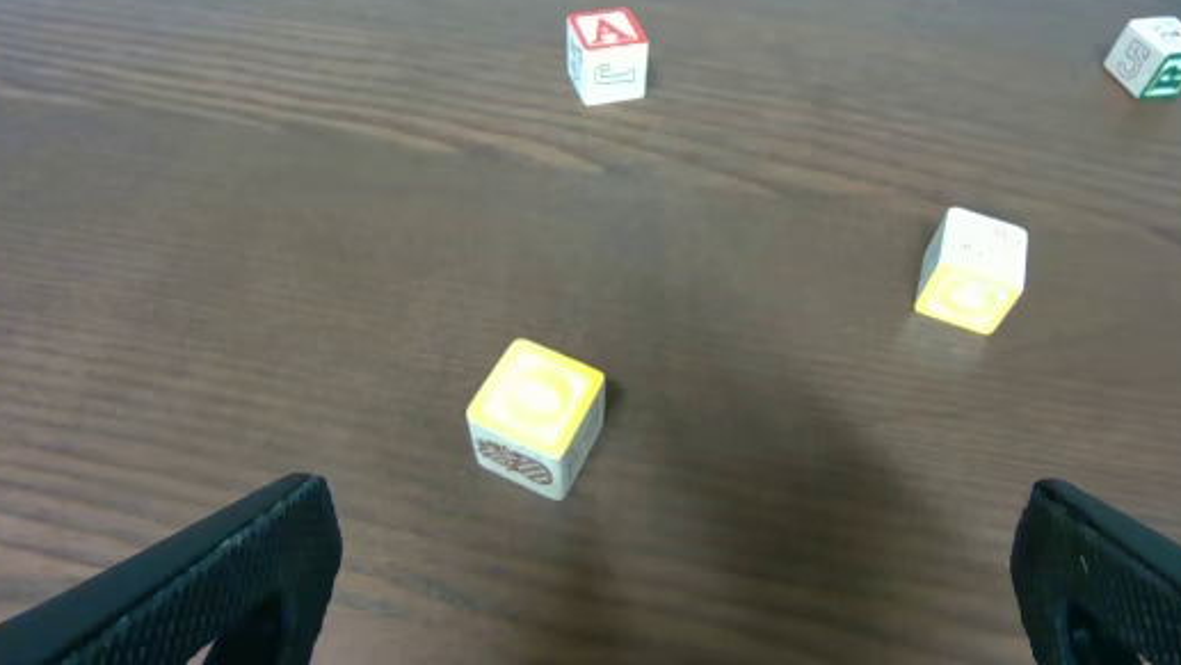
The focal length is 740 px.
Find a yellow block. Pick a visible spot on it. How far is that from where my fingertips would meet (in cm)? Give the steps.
Where the fingertips would meet: pixel (662, 517), depth ~ 9.5 cm
Yellow block: pixel (535, 398), depth ~ 20.7 cm
Forward = object depth - fingertip depth = 20.7 - 9.5 = 11.2 cm
Right of the fingertips ~ -3.6 cm
Down from the fingertips ~ 0.6 cm
Distance = sqrt(forward**2 + right**2 + down**2) = sqrt(11.2**2 + (-3.6)**2 + 0.6**2) = 11.8 cm
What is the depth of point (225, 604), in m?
0.073
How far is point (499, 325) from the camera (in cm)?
26.0
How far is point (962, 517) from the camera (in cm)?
22.9
